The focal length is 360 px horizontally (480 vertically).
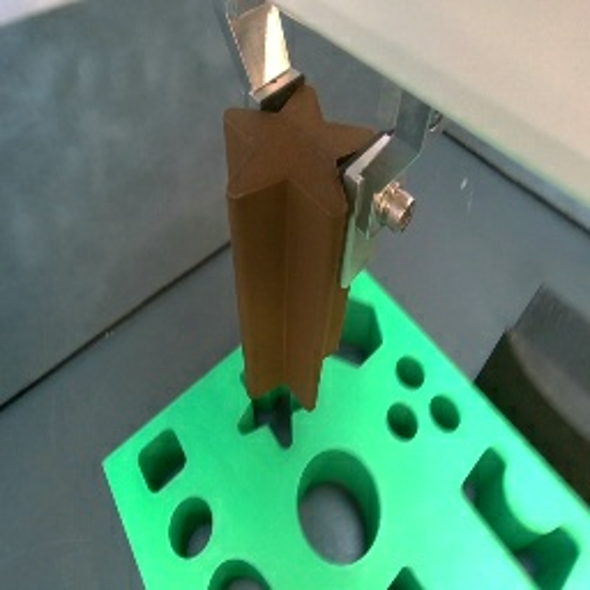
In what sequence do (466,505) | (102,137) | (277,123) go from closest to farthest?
(277,123)
(466,505)
(102,137)

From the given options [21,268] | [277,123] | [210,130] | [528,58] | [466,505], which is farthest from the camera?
[210,130]

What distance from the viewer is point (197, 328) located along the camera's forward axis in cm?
34.5

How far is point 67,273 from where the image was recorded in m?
0.320

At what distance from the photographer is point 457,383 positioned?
10.35 inches

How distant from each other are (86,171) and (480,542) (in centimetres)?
37.1

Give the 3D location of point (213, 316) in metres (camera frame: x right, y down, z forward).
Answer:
(-0.073, 0.014, 0.352)

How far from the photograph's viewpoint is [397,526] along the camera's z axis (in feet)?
0.711

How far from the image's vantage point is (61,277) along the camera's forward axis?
0.317 metres

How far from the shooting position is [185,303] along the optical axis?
36.0cm

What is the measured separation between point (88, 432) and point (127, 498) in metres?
0.097

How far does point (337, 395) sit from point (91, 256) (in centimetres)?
24.1

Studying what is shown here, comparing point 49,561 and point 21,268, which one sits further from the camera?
point 21,268

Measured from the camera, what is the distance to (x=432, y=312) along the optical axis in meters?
0.356

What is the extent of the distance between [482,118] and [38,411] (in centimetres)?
35.8

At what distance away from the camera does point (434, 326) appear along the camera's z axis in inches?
13.72

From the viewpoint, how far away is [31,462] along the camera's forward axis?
11.15 inches

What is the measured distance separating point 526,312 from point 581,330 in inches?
1.66

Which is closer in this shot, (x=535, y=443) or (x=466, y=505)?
(x=466, y=505)

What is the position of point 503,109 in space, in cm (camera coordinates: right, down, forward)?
(3.8, -2.5, 6.4)

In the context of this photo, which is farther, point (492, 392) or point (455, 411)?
point (492, 392)

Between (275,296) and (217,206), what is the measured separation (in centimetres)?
26.9

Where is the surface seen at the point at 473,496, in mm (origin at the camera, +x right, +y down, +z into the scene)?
(137, 111, 265)
